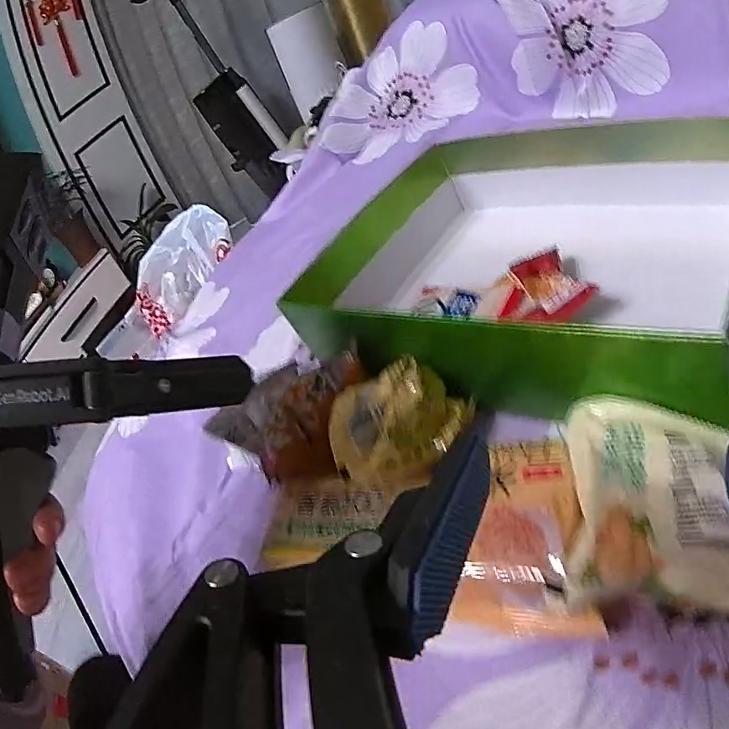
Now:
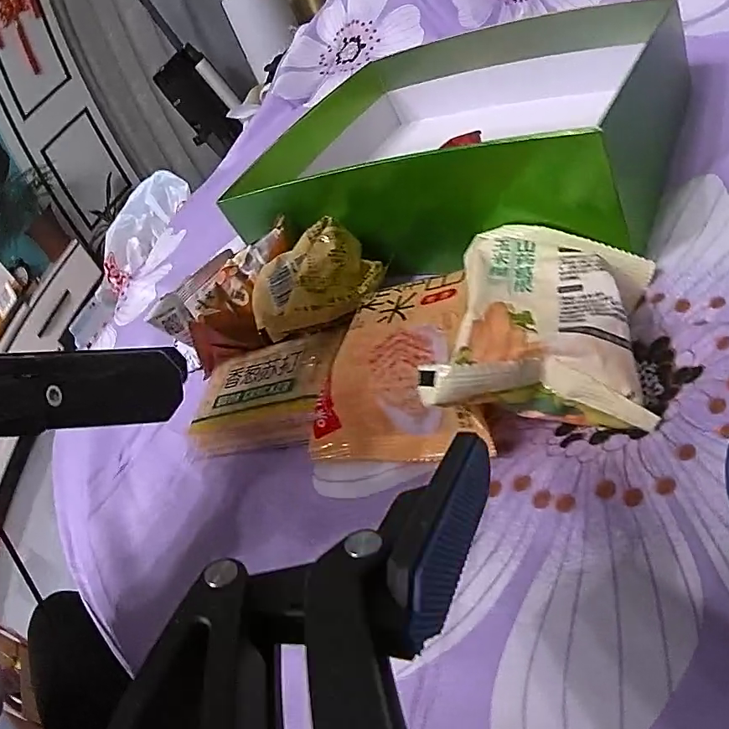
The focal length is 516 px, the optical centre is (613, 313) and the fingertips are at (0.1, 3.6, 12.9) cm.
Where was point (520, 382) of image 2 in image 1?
[640, 588]
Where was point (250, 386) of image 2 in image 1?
[328, 520]
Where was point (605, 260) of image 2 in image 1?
[710, 448]
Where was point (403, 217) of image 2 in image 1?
[490, 363]
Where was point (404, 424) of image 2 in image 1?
[512, 599]
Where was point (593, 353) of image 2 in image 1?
[710, 565]
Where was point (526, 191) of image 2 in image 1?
[629, 364]
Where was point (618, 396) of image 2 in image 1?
[726, 595]
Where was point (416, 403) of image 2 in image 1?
[528, 588]
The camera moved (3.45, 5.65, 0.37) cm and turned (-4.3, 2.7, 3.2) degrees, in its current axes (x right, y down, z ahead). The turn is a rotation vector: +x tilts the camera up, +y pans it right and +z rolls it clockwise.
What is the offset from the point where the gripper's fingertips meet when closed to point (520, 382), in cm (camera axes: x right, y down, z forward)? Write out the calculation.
In image 1: (640, 588)
Lens distortion: too large to triangulate
Depth ≈ 15.6 cm
Right of the camera = (x − centre x) × depth ÷ focal length = (520 − 613) × 15.6 ÷ 516 = -2.8 cm
Down from the camera = (y − centre y) × depth ÷ focal length = (382 − 313) × 15.6 ÷ 516 = 2.1 cm
Offset = (right, down, depth) − fingertips = (-2.8, 2.1, 15.6) − (0.1, 3.6, 12.9) = (-2.9, -1.5, 2.7) cm
Would the fingertips close on that exact spot? no
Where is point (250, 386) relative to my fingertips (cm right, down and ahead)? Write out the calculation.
In image 1: (328, 520)
Lens distortion: too large to triangulate
Depth ≈ 20.4 cm
Right of the camera ≈ -17.7 cm
Down from the camera ≈ 3.6 cm
Offset = (right, down, depth) − fingertips = (-17.7, 3.6, 20.4) − (0.1, 3.6, 12.9) = (-17.8, 0.0, 7.5) cm
Would the fingertips close on that exact spot? no
